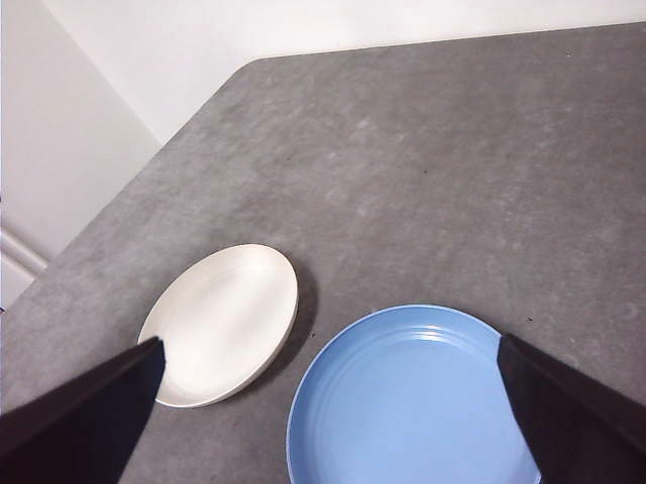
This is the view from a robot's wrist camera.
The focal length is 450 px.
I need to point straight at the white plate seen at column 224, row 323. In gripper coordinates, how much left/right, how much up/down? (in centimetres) left 12.0 centimetres; down 19.9 centimetres
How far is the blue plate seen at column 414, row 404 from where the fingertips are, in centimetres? 27.7 centimetres
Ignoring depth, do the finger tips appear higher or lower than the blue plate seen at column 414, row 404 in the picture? higher
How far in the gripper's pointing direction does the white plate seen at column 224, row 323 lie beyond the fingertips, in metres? 0.339 metres
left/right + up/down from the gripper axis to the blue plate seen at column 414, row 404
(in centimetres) right 6.7 centimetres; down 18.7 centimetres
